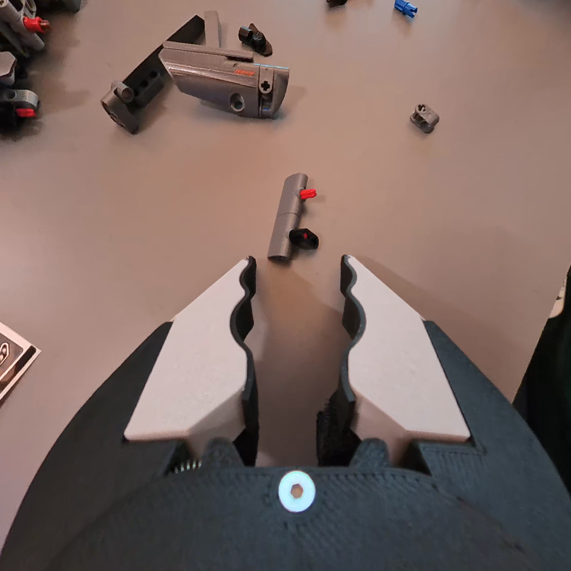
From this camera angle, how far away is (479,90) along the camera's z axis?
17.3 cm

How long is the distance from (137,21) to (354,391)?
26.1cm

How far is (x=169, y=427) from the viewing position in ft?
0.21

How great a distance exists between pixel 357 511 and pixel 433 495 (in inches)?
0.53

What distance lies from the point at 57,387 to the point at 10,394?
24 millimetres

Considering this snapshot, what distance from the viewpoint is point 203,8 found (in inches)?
7.75

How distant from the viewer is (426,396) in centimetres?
6.7

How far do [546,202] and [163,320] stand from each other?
22.1 centimetres

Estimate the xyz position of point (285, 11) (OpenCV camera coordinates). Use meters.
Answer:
(0.001, -0.178, 0.193)

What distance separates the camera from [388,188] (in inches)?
6.48

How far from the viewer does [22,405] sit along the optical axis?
15.4 centimetres

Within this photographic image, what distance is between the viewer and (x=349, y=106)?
17.6 cm

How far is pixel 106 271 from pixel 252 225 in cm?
8.4

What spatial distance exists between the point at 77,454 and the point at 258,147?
0.541ft

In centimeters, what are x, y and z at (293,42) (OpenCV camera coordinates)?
(0.6, -15.4, 18.8)

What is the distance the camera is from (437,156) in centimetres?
16.6

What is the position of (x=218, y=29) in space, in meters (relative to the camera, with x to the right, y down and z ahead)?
(-0.040, -0.156, 0.184)

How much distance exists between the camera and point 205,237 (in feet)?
0.54
